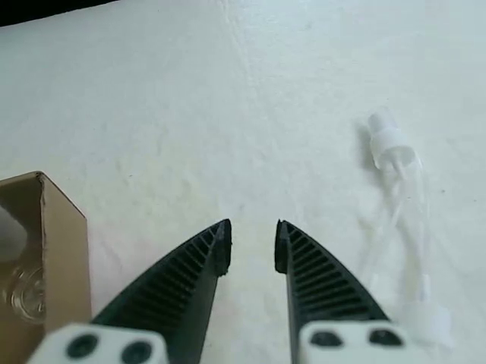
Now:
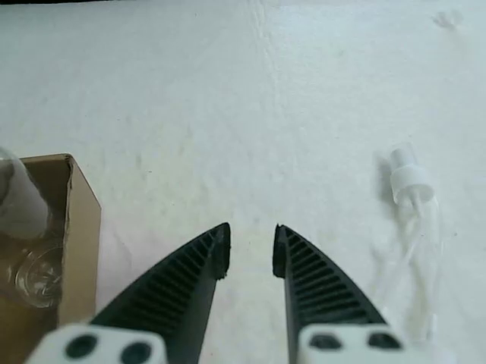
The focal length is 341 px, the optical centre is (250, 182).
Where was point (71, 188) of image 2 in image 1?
[45, 204]
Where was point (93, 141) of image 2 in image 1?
[72, 154]
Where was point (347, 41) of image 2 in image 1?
[314, 12]
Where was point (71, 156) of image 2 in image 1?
[41, 173]
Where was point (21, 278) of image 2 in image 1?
[17, 298]
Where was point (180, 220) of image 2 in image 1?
[165, 218]
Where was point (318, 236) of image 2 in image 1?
[304, 213]
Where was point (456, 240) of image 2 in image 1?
[444, 197]
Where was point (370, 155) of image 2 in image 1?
[349, 125]
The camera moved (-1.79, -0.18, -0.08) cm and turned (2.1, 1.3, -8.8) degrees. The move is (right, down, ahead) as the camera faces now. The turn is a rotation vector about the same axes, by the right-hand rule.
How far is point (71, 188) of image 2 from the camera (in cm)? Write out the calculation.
Same point in image 1: (45, 204)
Lens distortion: small
Without the rotation = (45, 204) rotated by (-2.1, -1.3, 8.8) degrees = (32, 184)
Disparity in x = 32 - 71 = -39 px
Pixels from centre = 32 - 250 = -218 px
Depth = (focal length · move right - pixels from centre · move ahead) / disparity = (341 · (-1.79) - (-218) · (-0.08)) / (-39) = (-610.39 - 17.44) / (-39) = -627.83 / (-39) = 16.1 cm
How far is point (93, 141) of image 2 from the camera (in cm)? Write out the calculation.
Same point in image 1: (72, 154)
Lens distortion: small
Without the rotation = (72, 154) rotated by (-2.1, -1.3, 8.8) degrees = (68, 139)
Disparity in x = 68 - 93 = -25 px
Pixels from centre = 68 - 250 = -182 px
Depth = (focal length · move right - pixels from centre · move ahead) / disparity = (341 · (-1.79) - (-182) · (-0.08)) / (-25) = (-610.39 - 14.56) / (-25) = -624.95 / (-25) = 25.0 cm
